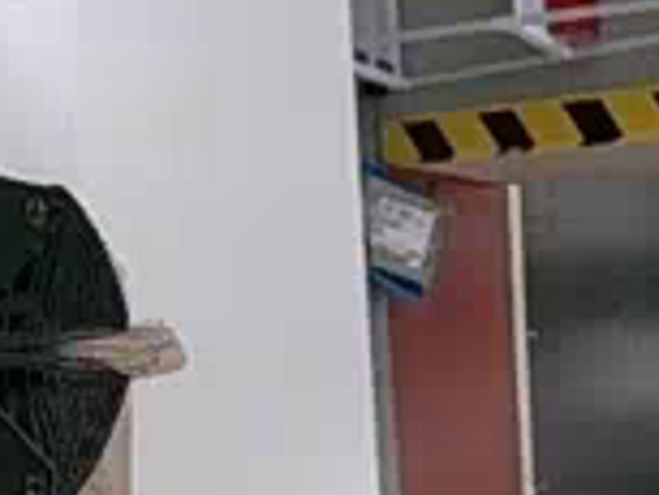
the spot at pixel (282, 122) depth estimate = 0.38 m
sensor-to-spot at pixel (613, 333) distance = 3.99 m
depth reading for the spot at pixel (609, 96) = 1.89 m
lens-to-spot at pixel (10, 2) distance = 0.27 m
distance to the spot at pixel (424, 368) minus distance to the spot at pixel (570, 88) = 0.43 m
